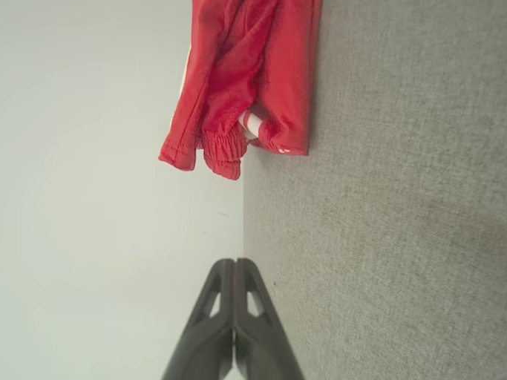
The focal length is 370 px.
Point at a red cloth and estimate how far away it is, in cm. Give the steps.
Pixel: (255, 0)
Edges: (188, 63), (313, 75)
Size in pixels = sqrt((313 - 188)**2 + (75 - 63)**2) = 126 px
True size ~ 6.3 cm
Depth = focal length * true size / size in pixels = 370 * 6.3 / 126 = 18.5 cm
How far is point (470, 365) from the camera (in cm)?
11.7
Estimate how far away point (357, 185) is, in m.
0.175
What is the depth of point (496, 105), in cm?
10.7
